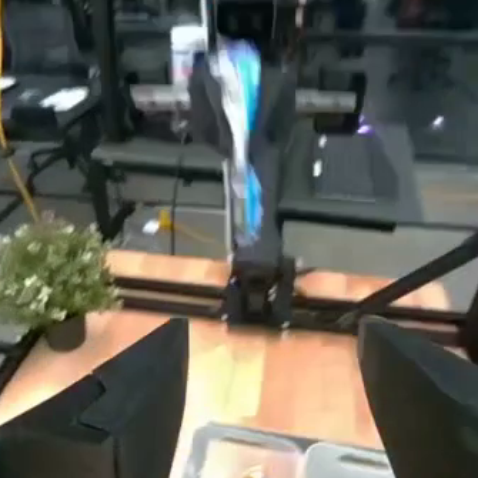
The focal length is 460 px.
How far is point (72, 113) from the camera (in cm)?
204.1
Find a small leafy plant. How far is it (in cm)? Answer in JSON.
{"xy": [46, 284], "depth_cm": 64.6}
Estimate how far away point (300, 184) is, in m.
1.121
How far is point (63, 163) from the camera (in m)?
3.603
